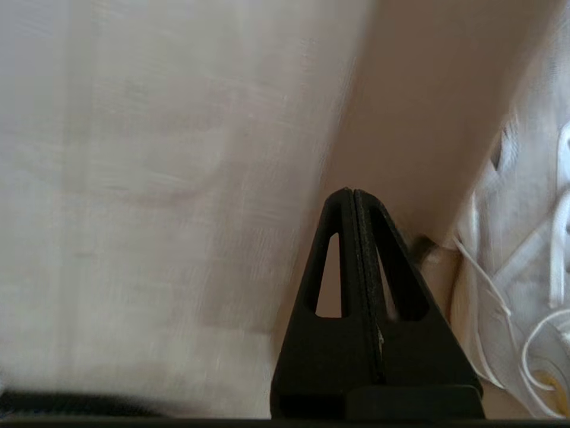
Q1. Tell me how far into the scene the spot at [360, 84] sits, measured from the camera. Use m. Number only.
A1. 0.215

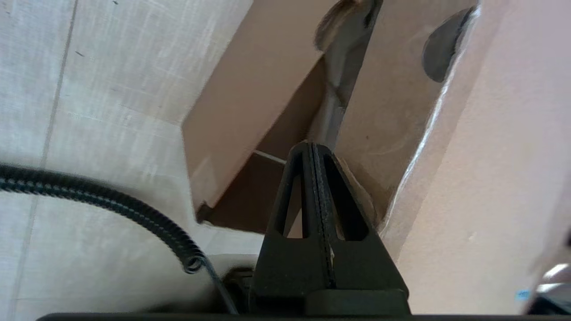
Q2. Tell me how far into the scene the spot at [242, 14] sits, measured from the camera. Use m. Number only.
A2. 0.257

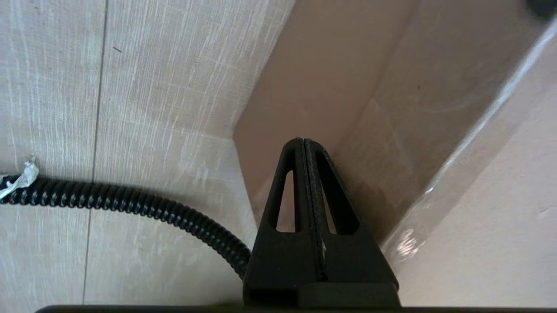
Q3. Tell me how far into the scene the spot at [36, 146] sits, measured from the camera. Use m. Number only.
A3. 0.209

